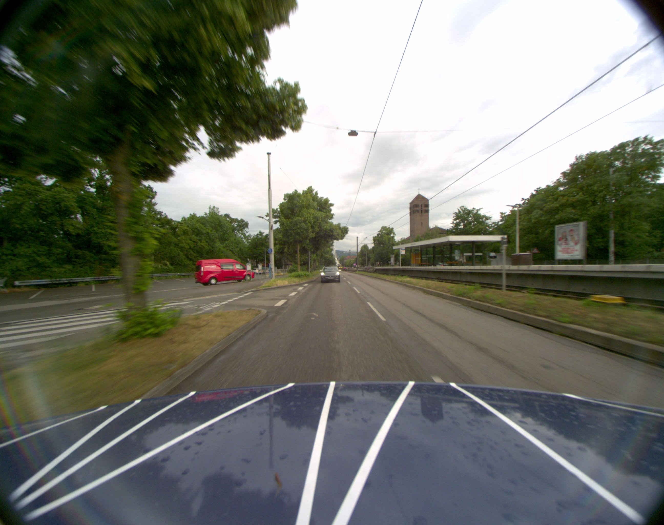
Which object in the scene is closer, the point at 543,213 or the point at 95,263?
the point at 95,263

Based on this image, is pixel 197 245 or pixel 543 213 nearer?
pixel 543 213

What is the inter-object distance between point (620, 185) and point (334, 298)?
3398 centimetres

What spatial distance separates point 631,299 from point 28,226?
107 ft

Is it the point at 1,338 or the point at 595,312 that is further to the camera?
the point at 1,338

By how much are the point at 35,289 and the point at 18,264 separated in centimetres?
202

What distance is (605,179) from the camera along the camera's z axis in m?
25.2

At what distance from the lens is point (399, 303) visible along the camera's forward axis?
30.5ft

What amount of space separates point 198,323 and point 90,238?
93.4 ft

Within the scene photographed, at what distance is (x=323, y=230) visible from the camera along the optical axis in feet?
108

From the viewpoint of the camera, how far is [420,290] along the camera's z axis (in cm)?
1249

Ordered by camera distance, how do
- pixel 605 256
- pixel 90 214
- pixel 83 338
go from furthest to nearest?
1. pixel 605 256
2. pixel 90 214
3. pixel 83 338

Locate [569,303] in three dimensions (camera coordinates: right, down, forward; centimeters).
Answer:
(745, 121, 737)

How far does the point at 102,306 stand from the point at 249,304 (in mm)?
7558

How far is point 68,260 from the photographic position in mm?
21345

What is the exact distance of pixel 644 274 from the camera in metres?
7.19

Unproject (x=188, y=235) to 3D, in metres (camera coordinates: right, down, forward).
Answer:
(-23.84, -4.81, 38.50)

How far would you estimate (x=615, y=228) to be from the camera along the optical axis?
86.9ft

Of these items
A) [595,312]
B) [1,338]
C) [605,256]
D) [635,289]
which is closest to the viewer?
[595,312]

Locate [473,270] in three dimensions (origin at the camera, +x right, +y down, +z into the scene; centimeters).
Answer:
(953, 35, 1590)

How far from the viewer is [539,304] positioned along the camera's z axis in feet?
21.3

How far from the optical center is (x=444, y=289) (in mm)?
11039

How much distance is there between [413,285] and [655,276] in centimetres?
878
